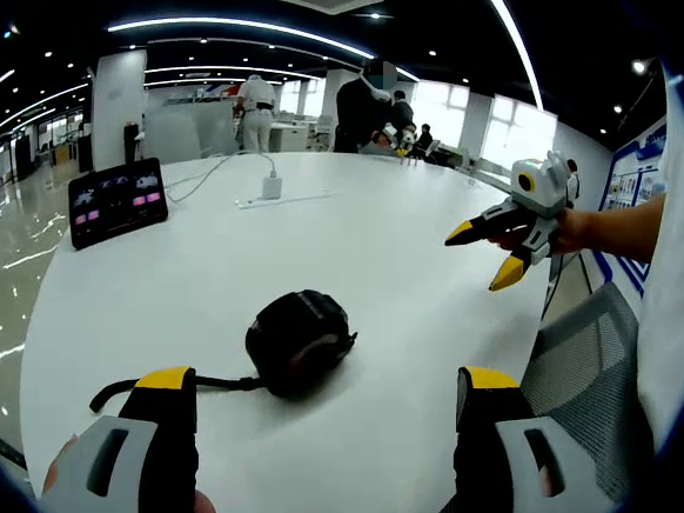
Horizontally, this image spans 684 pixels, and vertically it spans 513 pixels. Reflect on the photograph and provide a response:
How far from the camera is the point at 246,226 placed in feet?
1.44

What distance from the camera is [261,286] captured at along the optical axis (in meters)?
0.31

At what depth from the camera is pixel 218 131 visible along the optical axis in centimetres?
95.7

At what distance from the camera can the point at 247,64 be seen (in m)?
4.46

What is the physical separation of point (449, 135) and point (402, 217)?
18.058 feet

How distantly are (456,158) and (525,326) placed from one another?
497.2cm

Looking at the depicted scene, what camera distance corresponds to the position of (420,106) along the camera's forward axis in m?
5.09

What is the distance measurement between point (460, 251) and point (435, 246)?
0.06 m

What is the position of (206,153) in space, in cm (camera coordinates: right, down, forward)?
(-61.5, -47.0, 94.0)

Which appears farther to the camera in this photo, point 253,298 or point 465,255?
point 465,255

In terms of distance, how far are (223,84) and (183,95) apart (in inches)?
43.89

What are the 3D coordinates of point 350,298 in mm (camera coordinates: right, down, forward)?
(12, 55, 322)

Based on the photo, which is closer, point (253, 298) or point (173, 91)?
point (253, 298)

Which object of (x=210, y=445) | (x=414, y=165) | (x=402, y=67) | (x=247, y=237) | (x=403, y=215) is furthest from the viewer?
(x=402, y=67)

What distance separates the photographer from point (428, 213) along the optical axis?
67.8 cm

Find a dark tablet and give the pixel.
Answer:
(116, 198)

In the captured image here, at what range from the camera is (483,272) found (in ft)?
1.45

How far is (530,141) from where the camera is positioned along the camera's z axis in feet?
11.76
